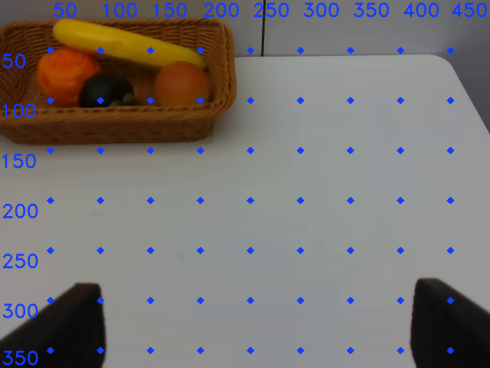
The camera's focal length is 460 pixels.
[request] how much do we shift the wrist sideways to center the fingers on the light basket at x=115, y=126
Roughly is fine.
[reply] 14 centimetres to the left
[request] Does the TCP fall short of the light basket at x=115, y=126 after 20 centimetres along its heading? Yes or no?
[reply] yes
